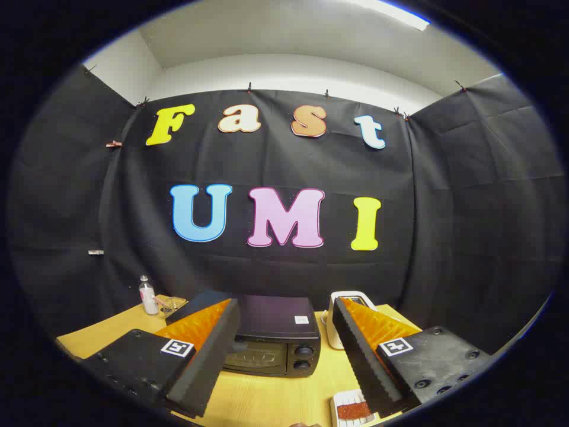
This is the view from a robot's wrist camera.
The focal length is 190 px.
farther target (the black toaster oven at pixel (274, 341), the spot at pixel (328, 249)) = the spot at pixel (328, 249)
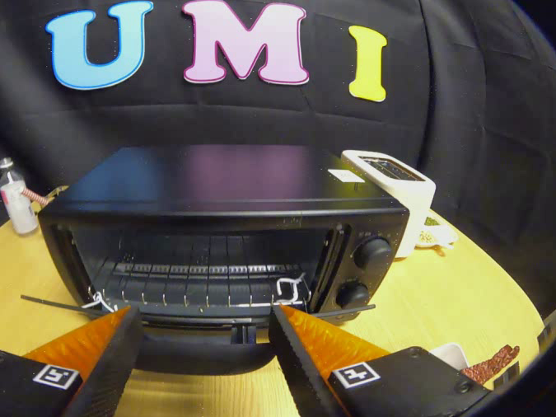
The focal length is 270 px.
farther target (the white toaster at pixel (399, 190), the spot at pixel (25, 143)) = the spot at pixel (25, 143)
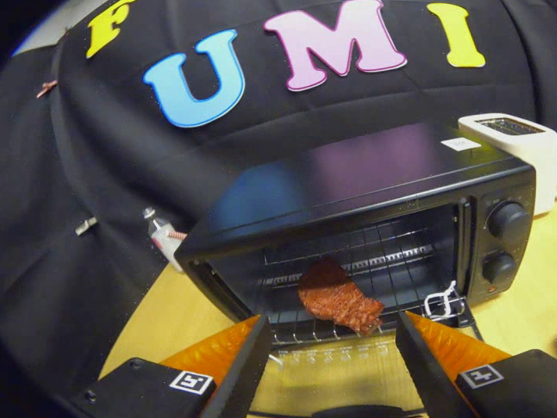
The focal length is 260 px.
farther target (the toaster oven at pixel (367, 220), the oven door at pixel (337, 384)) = the oven door
